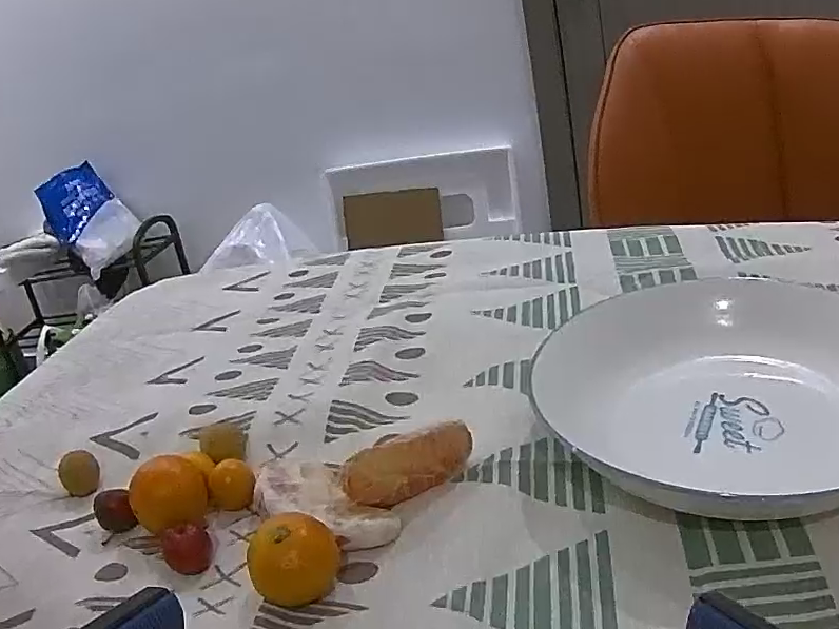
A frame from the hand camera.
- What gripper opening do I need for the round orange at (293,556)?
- To grasp the round orange at (293,556), the gripper must open about 3.9 centimetres.
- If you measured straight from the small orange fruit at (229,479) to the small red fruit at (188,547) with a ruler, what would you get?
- The segment joining the small orange fruit at (229,479) and the small red fruit at (188,547) has a length of 4.9 centimetres.
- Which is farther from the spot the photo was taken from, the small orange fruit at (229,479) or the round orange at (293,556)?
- Of the small orange fruit at (229,479) and the round orange at (293,556), the more remote from the camera is the small orange fruit.
